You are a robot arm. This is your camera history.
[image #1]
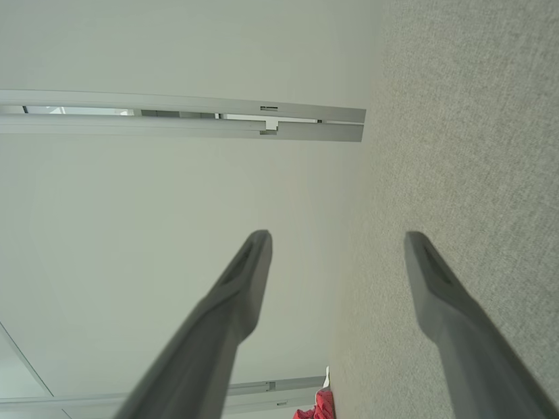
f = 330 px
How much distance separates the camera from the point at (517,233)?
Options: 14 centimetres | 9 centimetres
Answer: 14 centimetres
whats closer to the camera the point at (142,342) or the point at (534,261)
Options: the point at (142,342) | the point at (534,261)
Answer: the point at (534,261)
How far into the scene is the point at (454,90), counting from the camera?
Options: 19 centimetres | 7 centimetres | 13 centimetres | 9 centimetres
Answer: 19 centimetres
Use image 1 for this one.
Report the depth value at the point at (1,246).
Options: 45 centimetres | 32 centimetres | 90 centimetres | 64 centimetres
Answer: 90 centimetres
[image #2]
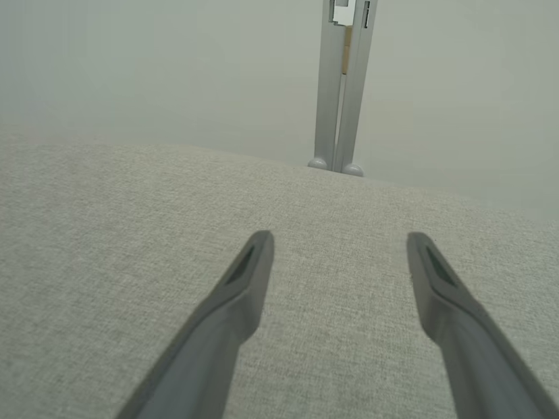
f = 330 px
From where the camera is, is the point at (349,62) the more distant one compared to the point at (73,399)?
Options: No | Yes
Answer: Yes
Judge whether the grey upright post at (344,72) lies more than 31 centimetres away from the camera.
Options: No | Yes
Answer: Yes
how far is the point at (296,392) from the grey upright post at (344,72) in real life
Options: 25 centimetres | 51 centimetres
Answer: 51 centimetres
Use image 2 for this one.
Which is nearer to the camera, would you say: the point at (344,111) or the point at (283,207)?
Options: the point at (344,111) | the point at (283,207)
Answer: the point at (283,207)
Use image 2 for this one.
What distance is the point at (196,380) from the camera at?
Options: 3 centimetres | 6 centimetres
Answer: 6 centimetres
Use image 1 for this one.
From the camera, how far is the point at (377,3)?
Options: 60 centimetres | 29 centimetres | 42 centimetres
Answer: 60 centimetres
